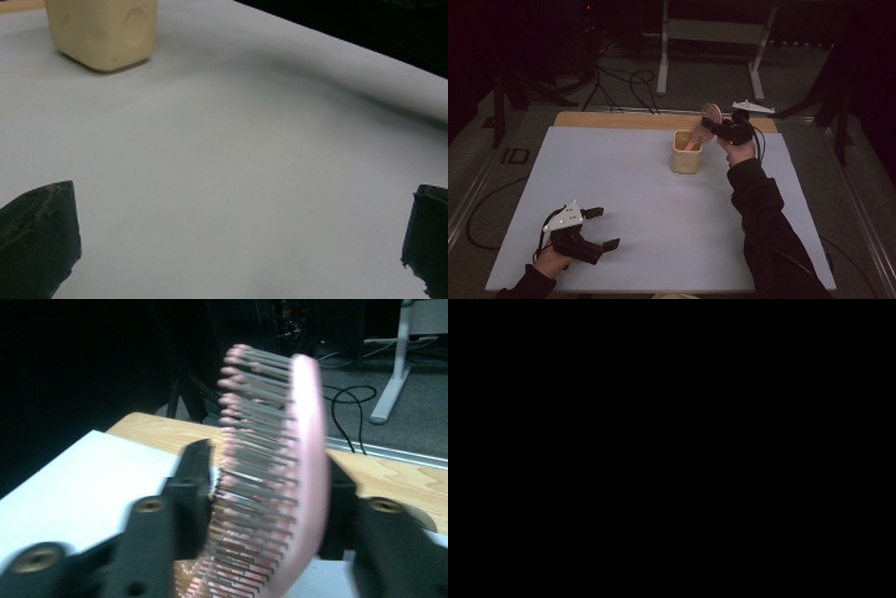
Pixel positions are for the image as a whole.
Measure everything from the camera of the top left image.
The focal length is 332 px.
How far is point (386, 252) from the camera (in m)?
0.213
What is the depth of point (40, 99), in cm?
26.9
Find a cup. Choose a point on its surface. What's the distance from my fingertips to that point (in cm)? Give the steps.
Where the fingertips would meet: pixel (238, 205), depth ≈ 11.4 cm
Cup: pixel (104, 34), depth ≈ 28.7 cm
Ahead = object depth − fingertip depth = 28.7 − 11.4 = 17.3 cm
Right of the fingertips ≈ -10.2 cm
Down from the fingertips ≈ -13.7 cm
Straight-line distance = √(ahead² + right² + down²) = √(17.3² + (-10.2)² + (-13.7)²) = 24.3 cm
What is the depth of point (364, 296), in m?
0.185
